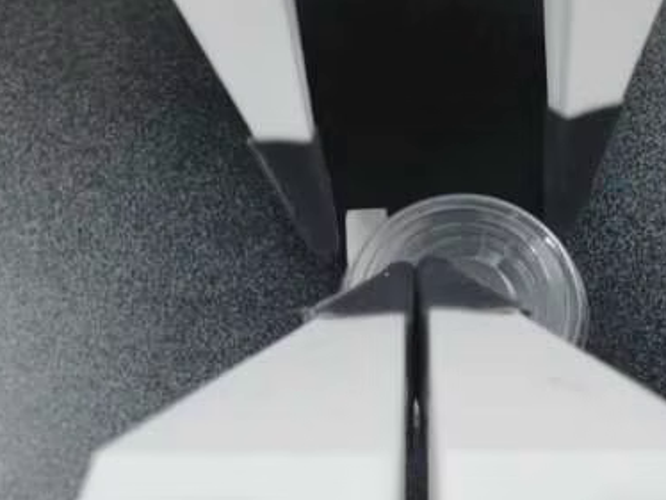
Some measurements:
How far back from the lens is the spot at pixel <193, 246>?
242 mm.
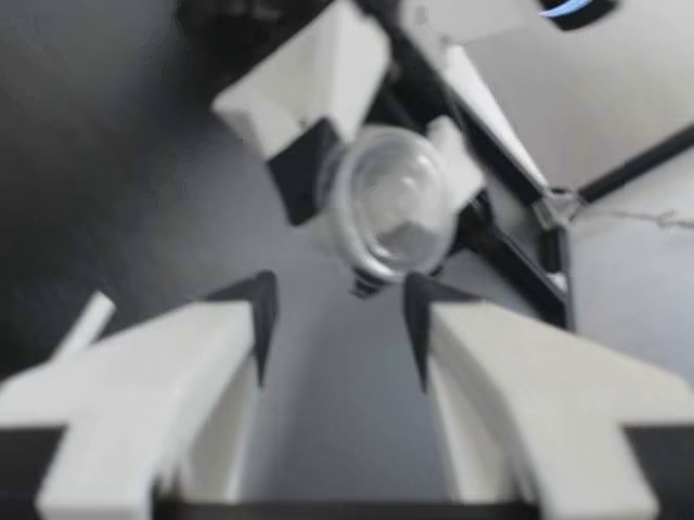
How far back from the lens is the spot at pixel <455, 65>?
701 mm.
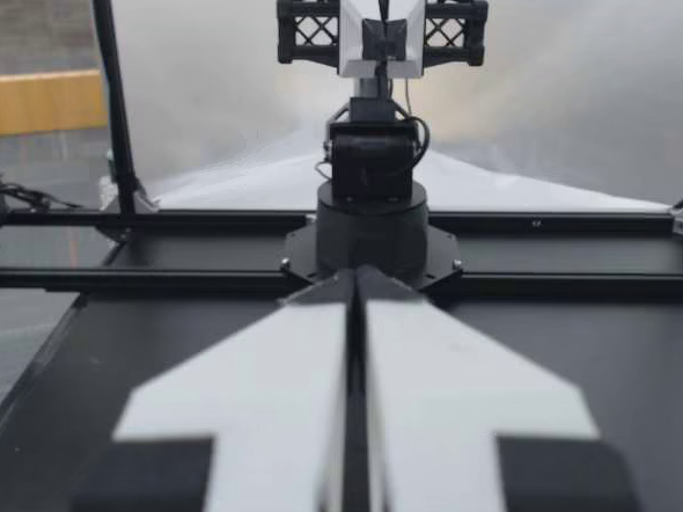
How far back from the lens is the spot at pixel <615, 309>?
661 mm.
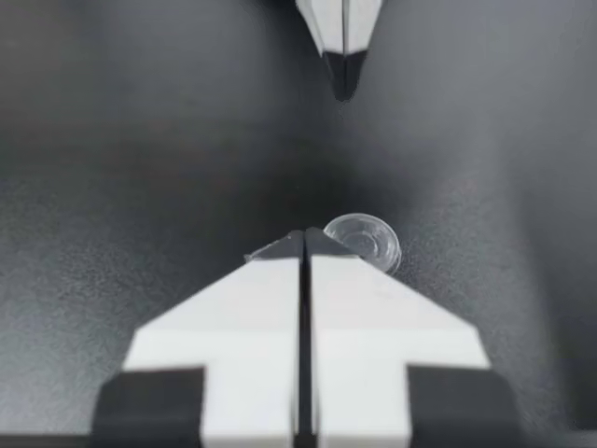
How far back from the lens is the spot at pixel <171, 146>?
401 mm.
